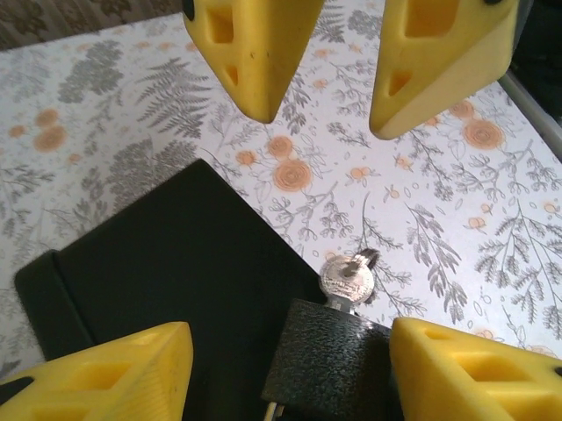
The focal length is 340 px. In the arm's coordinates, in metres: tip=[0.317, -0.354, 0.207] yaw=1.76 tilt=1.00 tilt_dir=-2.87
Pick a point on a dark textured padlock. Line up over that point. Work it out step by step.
Dark textured padlock: at (328, 374)
Where the gripper would land: (291, 337)
Offset right in the picture ≈ 0.010 m
Offset up in the picture ≈ -0.010 m
Picture right, in the arm's axes = (cos(yaw), sin(yaw)) = (cos(1.76), sin(1.76)) = (-0.188, 0.982)
Picture up, in the arm's axes = (-sin(yaw), cos(yaw)) = (-0.982, -0.188)
Move = offset right * picture right + offset up * picture up = 0.010 * (-0.188, 0.982) + (-0.010) * (-0.982, -0.188) = (0.008, 0.012) m
New position = tip + move = (0.317, -0.354) + (0.008, 0.012) = (0.325, -0.342) m
Length of the move = sqrt(0.008^2 + 0.012^2) = 0.014 m
Lined up already (within 0.02 m)? 0.014 < 0.02, so yes
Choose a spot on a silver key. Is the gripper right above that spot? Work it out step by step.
Silver key: at (346, 275)
Where the gripper would land: (291, 337)
Offset right in the picture ≈ 0.018 m
Offset up in the picture ≈ 0.019 m
Picture right, in the arm's axes = (cos(yaw), sin(yaw)) = (cos(1.76), sin(1.76)) = (-0.188, 0.982)
Picture up, in the arm's axes = (-sin(yaw), cos(yaw)) = (-0.982, -0.188)
Move = offset right * picture right + offset up * picture up = 0.018 * (-0.188, 0.982) + 0.019 * (-0.982, -0.188) = (-0.022, 0.014) m
New position = tip + move = (0.317, -0.354) + (-0.022, 0.014) = (0.295, -0.340) m
Length of the move = sqrt((-0.022)^2 + 0.014^2) = 0.026 m
Lined up (within 0.02 m)? 0.026 >= 0.02, so no
